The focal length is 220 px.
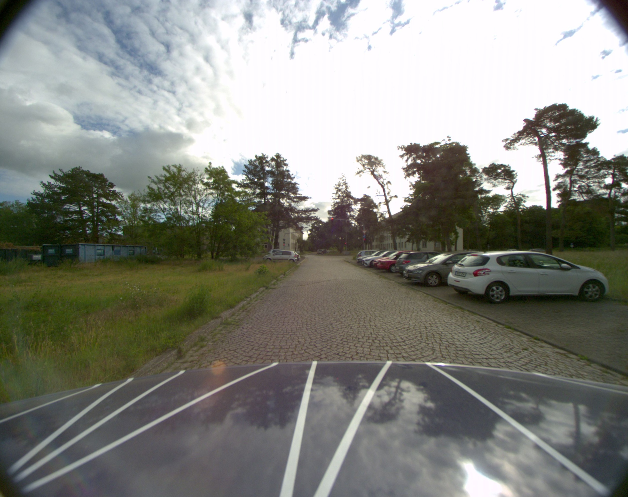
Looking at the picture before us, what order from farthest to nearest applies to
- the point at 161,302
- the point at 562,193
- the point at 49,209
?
1. the point at 562,193
2. the point at 49,209
3. the point at 161,302

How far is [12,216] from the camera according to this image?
4551 cm

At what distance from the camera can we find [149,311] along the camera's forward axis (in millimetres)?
5038

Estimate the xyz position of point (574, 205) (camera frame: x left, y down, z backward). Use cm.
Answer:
(-5221, -918, -4435)

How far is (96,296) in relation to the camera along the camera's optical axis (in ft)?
25.9

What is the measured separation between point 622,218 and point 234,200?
60140mm

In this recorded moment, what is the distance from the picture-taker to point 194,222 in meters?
22.9

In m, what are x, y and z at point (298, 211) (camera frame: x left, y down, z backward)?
(3.40, -8.03, -45.64)

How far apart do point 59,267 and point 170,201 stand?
12.4 m

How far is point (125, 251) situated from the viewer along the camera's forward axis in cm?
1953

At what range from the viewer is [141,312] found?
4876 mm

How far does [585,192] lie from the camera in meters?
40.9

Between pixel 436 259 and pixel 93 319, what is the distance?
11995mm

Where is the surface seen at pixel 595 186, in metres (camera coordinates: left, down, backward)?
(-51.25, -11.76, -40.29)

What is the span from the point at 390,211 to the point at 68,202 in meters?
60.9

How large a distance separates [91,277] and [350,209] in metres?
57.0

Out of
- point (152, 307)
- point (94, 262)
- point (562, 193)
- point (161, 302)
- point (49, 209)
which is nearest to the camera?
point (152, 307)

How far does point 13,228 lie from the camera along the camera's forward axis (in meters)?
46.6

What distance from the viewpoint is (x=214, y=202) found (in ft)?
74.2

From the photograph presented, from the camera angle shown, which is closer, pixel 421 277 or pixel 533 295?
pixel 533 295

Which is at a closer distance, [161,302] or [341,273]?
[161,302]

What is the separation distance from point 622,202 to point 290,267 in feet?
187

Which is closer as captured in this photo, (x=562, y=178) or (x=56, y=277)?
(x=56, y=277)
